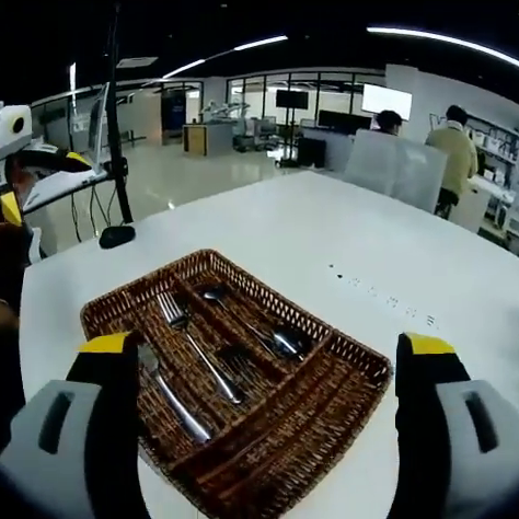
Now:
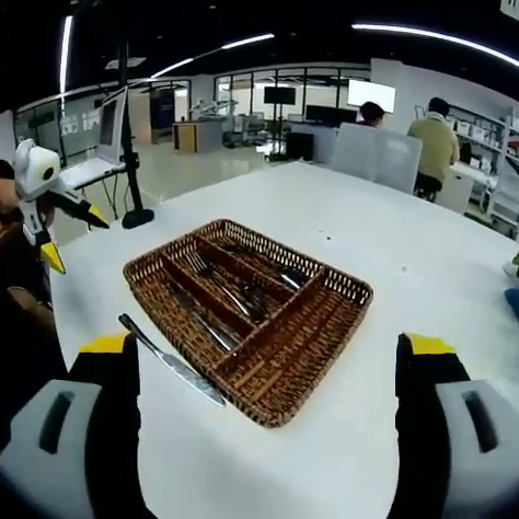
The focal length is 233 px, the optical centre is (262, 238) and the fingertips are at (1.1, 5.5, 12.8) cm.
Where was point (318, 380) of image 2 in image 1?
[311, 487]
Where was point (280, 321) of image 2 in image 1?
[266, 405]
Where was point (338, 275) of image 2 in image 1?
[349, 344]
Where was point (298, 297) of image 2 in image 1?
[293, 378]
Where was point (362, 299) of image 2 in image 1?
[377, 373]
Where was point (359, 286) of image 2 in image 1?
[375, 359]
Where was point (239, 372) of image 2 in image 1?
[206, 466]
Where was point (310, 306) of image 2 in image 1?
[308, 381]
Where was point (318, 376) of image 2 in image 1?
[311, 481]
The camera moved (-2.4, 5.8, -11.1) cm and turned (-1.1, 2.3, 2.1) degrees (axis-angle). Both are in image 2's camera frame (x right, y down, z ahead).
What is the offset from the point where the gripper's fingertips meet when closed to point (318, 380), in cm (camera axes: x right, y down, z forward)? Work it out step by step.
Same point in image 1: (311, 487)
Lens distortion: too large to triangulate
Depth ~ 20.8 cm
Right of the camera ~ 5.9 cm
Down from the camera ~ 15.1 cm
From the fingertips = (right, down, depth) - fingertips = (5.9, 15.1, 20.8) - (1.1, 5.5, 12.8) = (4.8, 9.6, 8.0) cm
Is that point where the fingertips would close? no
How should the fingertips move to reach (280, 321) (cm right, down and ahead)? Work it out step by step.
Same point in image 1: (266, 405)
Lens distortion: too large to triangulate
Depth ~ 31.0 cm
Right of the camera ~ 2.5 cm
Down from the camera ~ 11.6 cm
From the fingertips = (right, down, depth) - fingertips = (2.5, 11.6, 31.0) - (1.1, 5.5, 12.8) = (1.4, 6.1, 18.2) cm
Is that point where the fingertips would close? no
